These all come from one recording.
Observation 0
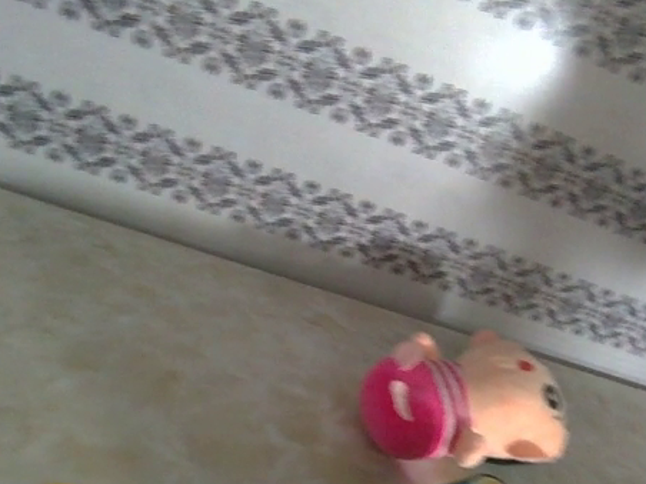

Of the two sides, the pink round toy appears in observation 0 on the right.
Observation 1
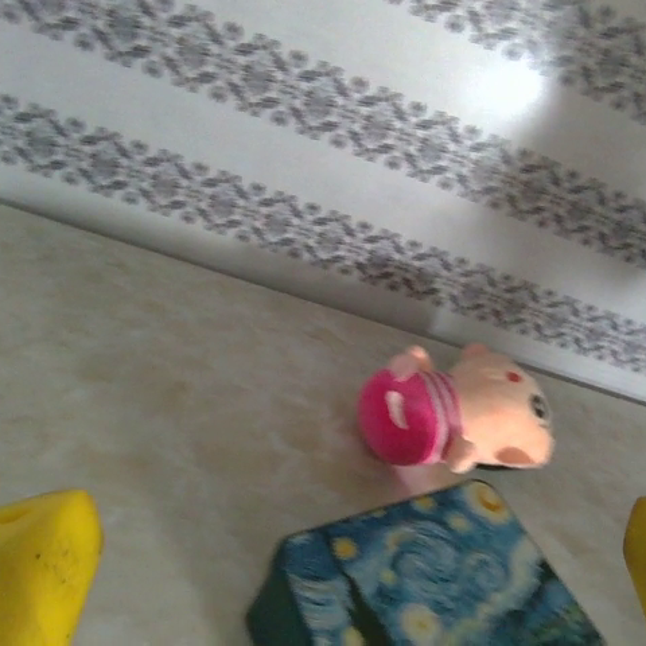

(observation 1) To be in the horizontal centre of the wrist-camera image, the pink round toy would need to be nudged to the left.
